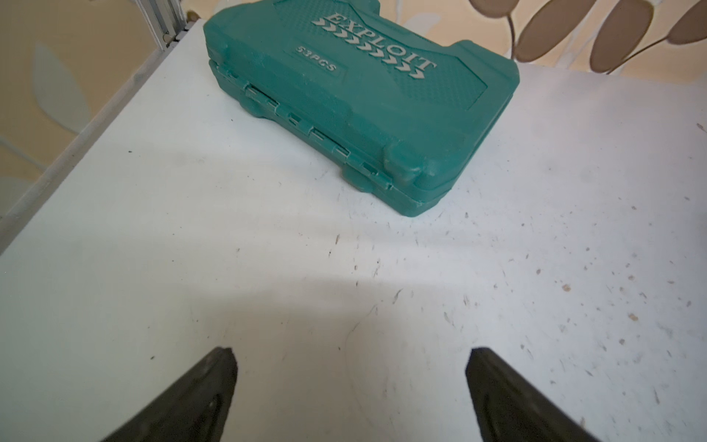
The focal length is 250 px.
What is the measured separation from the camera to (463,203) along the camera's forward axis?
208mm

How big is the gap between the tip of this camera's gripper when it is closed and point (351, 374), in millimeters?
50

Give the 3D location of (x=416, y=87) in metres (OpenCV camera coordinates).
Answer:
(0.050, -0.095, 0.192)

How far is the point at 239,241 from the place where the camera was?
169 mm

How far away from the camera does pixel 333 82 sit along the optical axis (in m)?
0.180

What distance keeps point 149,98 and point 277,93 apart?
0.463ft

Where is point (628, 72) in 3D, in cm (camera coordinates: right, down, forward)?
(44.3, -22.0, 39.5)

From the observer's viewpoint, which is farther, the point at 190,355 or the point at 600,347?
the point at 600,347

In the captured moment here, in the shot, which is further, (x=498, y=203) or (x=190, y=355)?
(x=498, y=203)

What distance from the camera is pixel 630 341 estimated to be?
0.161 meters

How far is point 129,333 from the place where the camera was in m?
0.135

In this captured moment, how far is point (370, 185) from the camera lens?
185 mm

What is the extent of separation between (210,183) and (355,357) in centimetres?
15.8

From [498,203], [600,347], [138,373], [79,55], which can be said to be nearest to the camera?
[138,373]

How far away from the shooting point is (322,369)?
135mm

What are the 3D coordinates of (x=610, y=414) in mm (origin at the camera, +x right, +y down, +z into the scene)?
(145, 103, 138)

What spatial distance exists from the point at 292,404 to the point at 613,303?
0.223 m

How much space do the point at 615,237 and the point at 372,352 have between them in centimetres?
22.5

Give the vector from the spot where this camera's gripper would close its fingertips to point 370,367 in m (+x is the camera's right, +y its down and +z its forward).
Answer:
(0.010, 0.028, 0.043)

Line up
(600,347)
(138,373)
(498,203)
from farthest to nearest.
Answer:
(498,203) → (600,347) → (138,373)

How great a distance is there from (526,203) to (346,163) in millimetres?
162

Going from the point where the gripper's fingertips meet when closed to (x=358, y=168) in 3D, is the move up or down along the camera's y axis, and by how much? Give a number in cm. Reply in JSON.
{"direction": "up", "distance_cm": 8.4}

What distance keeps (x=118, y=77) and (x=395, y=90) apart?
33.5 cm

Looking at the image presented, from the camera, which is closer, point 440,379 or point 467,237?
point 440,379

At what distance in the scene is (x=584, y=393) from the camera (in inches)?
5.61

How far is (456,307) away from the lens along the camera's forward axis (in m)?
0.161

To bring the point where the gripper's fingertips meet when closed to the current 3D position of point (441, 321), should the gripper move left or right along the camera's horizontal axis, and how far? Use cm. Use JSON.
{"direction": "right", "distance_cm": 5.6}
